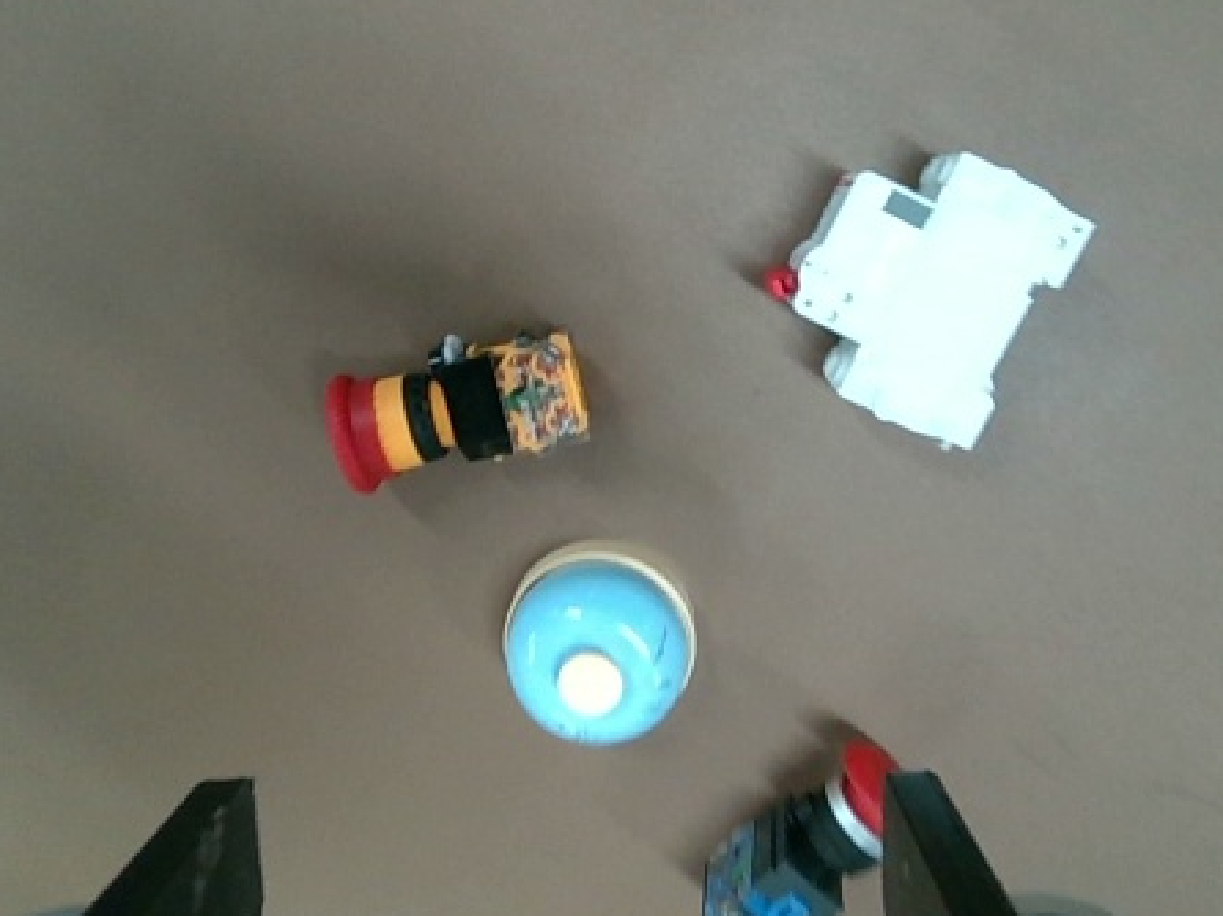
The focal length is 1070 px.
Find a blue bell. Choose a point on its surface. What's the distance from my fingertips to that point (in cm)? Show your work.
Where the fingertips would meet: at (569, 793), depth ≈ 16.4 cm
Blue bell: at (601, 643), depth ≈ 32.3 cm
Ahead = object depth − fingertip depth = 32.3 − 16.4 = 15.9 cm
Right of the fingertips ≈ -0.1 cm
Down from the fingertips ≈ 1.2 cm
Straight-line distance = √(ahead² + right² + down²) = √(15.9² + (-0.1)² + 1.2²) = 15.9 cm
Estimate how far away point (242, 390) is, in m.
0.351
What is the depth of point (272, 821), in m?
0.382
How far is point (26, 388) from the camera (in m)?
0.354
